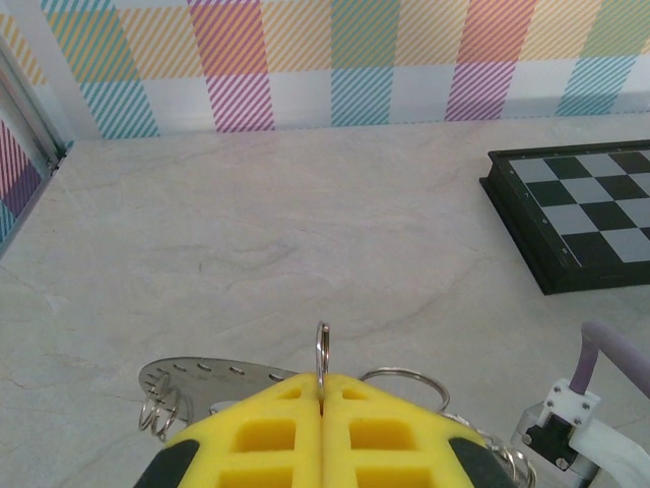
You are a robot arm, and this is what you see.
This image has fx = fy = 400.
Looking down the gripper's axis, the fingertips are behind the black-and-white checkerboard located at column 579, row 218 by 11.8 inches.
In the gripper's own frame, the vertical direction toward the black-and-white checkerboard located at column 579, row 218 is down.
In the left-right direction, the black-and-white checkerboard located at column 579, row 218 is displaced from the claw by 10.3 inches right.
